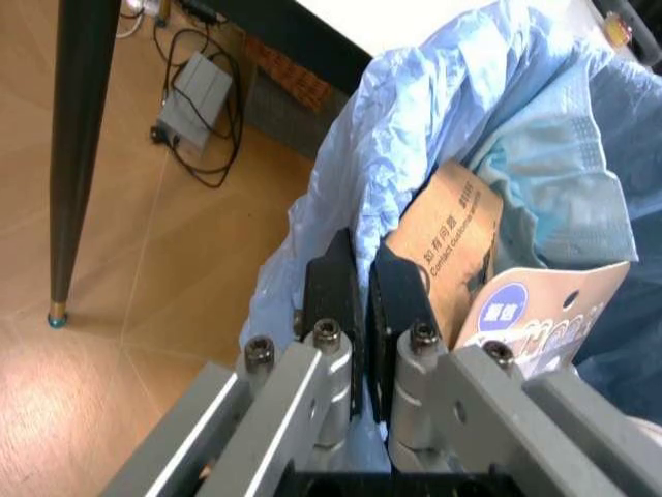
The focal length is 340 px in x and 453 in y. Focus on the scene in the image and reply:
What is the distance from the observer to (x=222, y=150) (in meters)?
1.04

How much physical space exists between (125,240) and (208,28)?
667 mm

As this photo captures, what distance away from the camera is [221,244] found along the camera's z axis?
949 mm

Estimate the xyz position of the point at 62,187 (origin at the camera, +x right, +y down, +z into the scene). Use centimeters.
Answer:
(-35.9, -6.7, 44.6)

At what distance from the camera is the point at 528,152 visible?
0.18m

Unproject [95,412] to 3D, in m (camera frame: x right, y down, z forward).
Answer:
(-0.489, 0.250, 0.696)

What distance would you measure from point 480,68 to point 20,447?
87.4cm

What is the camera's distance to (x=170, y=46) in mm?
1064

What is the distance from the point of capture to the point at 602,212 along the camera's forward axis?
16.2 cm

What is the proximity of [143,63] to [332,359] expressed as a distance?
45.58 inches

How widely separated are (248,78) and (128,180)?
0.51 m

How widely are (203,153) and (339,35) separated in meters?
0.87

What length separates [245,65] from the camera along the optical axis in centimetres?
119.4

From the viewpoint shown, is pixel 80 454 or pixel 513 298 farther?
pixel 80 454

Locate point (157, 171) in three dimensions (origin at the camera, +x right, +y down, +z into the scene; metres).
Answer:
(-0.473, -0.170, 0.919)

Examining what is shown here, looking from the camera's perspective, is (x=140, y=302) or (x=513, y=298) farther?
(x=140, y=302)

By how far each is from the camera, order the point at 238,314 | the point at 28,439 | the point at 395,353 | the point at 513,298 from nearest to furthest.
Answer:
the point at 395,353 < the point at 513,298 < the point at 28,439 < the point at 238,314

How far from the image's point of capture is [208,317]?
2.855 ft

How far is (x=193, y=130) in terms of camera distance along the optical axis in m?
0.97

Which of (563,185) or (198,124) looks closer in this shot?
(563,185)

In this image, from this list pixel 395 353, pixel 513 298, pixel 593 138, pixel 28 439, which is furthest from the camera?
pixel 28 439

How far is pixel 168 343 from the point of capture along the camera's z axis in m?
0.80

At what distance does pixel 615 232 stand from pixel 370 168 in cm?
12.9
